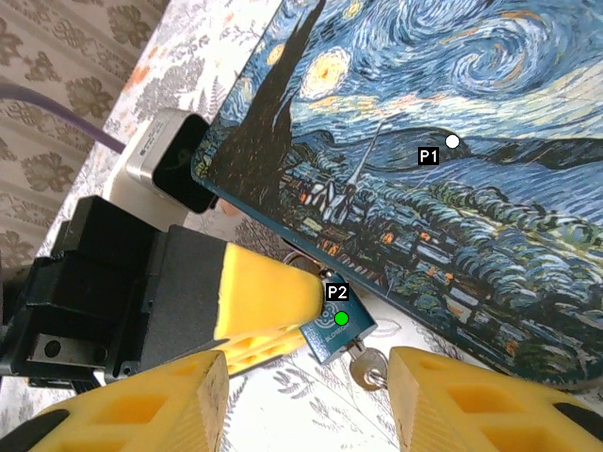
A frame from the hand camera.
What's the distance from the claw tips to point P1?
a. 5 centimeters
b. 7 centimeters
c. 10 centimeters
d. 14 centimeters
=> b.
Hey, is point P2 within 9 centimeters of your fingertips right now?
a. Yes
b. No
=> a.
